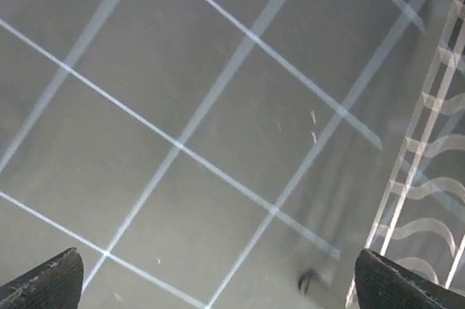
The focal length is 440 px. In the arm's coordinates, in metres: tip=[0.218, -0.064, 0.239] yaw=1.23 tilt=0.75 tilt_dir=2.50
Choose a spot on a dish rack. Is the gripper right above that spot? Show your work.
Dish rack: at (461, 220)
Going straight down, the gripper lands at: (145, 187)
Offset right in the picture ~ 0.280 m
Offset up in the picture ~ -0.032 m
Picture right, in the arm's axes = (cos(yaw), sin(yaw)) = (cos(1.23), sin(1.23)) = (0.334, 0.942)
Picture up, in the arm's axes = (-sin(yaw), cos(yaw)) = (-0.942, 0.334)
Move = offset right * picture right + offset up * picture up = 0.280 * (0.334, 0.942) + (-0.032) * (-0.942, 0.334) = (0.124, 0.253) m
Goal = tip + move = (0.218, -0.064) + (0.124, 0.253) = (0.342, 0.189) m
Distance to move = sqrt(0.124**2 + 0.253**2) = 0.282 m
Lined up (within 0.02 m)? 0.282 >= 0.02, so no
